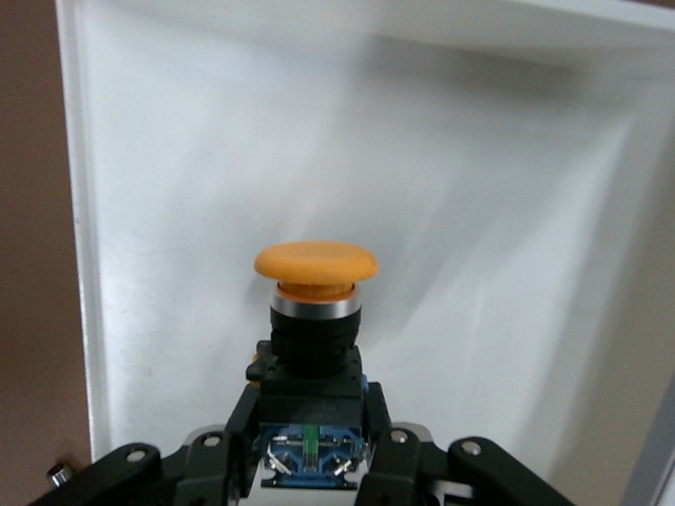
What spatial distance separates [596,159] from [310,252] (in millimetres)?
137

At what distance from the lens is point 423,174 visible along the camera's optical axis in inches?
7.05

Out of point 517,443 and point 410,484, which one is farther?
point 517,443

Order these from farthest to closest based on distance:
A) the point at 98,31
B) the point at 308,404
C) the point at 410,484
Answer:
1. the point at 98,31
2. the point at 308,404
3. the point at 410,484

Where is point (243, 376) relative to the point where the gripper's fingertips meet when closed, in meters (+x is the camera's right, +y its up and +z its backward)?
(-0.040, -0.004, -0.050)

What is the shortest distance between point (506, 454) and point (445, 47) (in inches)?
5.84

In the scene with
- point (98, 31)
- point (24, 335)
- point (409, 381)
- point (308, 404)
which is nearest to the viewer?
point (308, 404)

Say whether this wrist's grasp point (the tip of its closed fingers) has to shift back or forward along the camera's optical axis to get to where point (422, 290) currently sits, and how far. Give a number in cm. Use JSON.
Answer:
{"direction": "forward", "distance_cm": 3.2}

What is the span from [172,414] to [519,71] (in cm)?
23.7

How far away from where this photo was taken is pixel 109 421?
0.21 metres

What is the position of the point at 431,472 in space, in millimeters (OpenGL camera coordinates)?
(24, -57, -107)

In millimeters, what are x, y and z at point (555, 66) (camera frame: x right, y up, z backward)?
(89, 78, -168)

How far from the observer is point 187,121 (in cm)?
16.9

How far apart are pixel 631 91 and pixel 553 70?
0.03 metres

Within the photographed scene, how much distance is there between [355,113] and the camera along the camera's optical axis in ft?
0.56

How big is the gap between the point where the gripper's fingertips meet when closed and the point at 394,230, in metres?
0.08

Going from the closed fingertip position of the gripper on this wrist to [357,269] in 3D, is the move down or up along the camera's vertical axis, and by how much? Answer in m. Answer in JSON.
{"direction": "up", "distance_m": 0.055}

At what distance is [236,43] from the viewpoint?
0.16 metres

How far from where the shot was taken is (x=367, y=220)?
0.18 m

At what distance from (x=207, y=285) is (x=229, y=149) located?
0.07 m

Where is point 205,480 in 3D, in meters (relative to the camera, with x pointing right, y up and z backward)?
(-0.031, -0.051, -0.092)

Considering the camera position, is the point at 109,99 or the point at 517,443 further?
the point at 517,443

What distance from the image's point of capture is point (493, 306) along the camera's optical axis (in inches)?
7.90

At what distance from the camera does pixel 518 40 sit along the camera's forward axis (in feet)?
0.50

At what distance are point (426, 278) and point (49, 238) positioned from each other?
1.115ft

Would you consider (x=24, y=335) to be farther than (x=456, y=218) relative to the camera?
Yes

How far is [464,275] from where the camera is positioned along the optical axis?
19.5 cm
